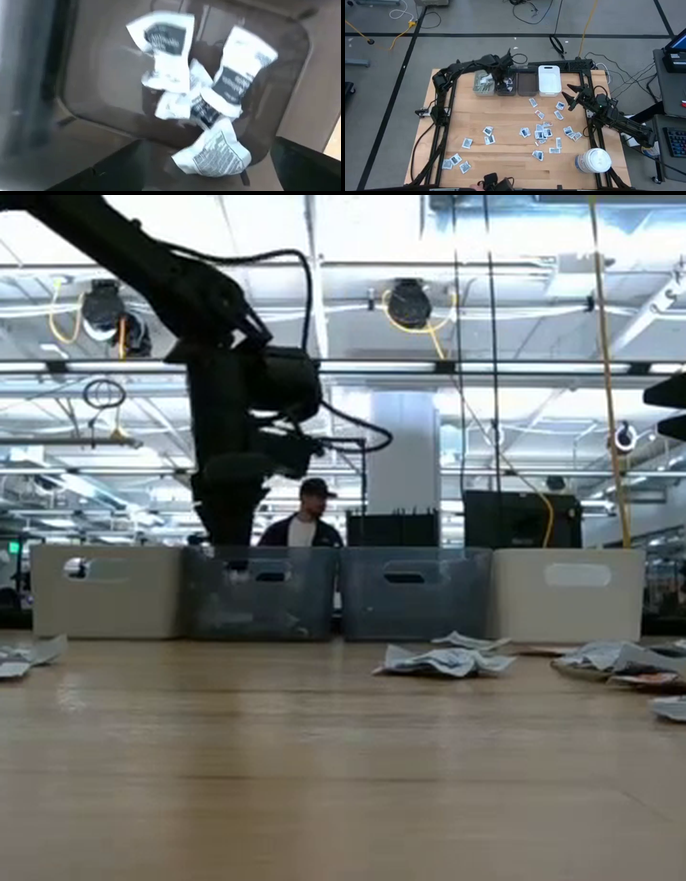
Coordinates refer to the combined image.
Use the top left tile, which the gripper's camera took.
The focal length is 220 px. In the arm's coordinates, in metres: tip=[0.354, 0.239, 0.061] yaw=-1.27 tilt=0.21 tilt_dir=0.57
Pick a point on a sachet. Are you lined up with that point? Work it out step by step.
Sachet: pixel (210, 151)
Going straight down, the gripper lands at: (205, 123)
Gap right in the picture ~ 0.003 m
Gap up in the picture ~ -0.017 m
Picture right, in the arm's axes = (cos(yaw), sin(yaw)) = (cos(-1.27), sin(-1.27)) = (0.296, -0.955)
Picture up, in the arm's axes = (-sin(yaw), cos(yaw)) = (0.955, 0.296)
Move = gap right * picture right + gap up * picture up = 0.003 * (0.296, -0.955) + (-0.017) * (0.955, 0.296) = (-0.015, -0.008) m
Goal = tip + move = (0.354, 0.239) + (-0.015, -0.008) = (0.339, 0.231) m
Distance to move = sqrt((-0.015)**2 + (-0.008)**2) = 0.017 m
Lined up (within 0.02 m)? 0.017 < 0.02, so yes
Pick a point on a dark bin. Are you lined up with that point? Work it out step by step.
Dark bin: pixel (287, 57)
Going straight down, the gripper lands at: (205, 123)
Gap right in the picture ~ 0.058 m
Gap up in the picture ~ 0.047 m
Picture right, in the arm's axes = (cos(yaw), sin(yaw)) = (cos(-1.27), sin(-1.27)) = (0.296, -0.955)
Picture up, in the arm's axes = (-sin(yaw), cos(yaw)) = (0.955, 0.296)
Move = gap right * picture right + gap up * picture up = 0.058 * (0.296, -0.955) + 0.047 * (0.955, 0.296) = (0.062, -0.041) m
Goal = tip + move = (0.354, 0.239) + (0.062, -0.041) = (0.416, 0.198) m
Distance to move = sqrt(0.062**2 + (-0.041)**2) = 0.074 m
Lined up (within 0.02 m)? 0.074 >= 0.02, so no
